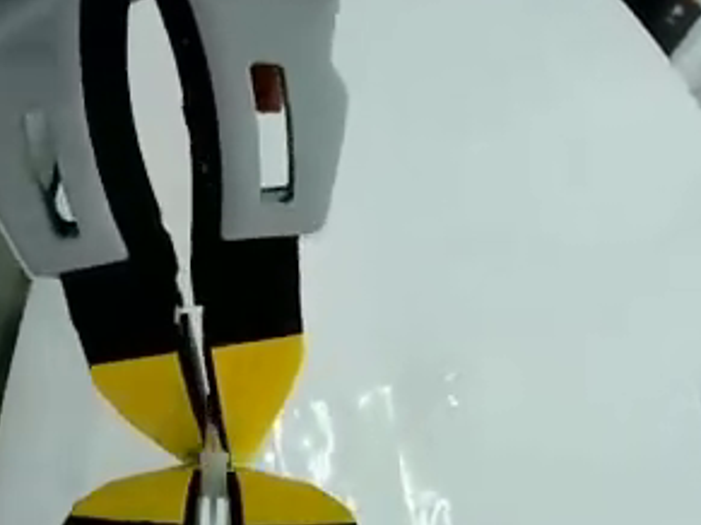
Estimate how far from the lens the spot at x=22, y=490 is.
16.6 cm
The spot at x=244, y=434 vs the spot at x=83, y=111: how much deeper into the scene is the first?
3.7 cm
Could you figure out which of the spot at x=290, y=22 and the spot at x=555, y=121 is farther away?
the spot at x=555, y=121
